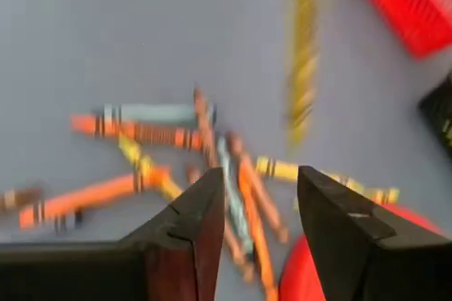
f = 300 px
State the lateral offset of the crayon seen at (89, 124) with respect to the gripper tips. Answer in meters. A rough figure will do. 0.11 to the left
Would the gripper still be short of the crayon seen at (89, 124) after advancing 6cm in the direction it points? Yep.
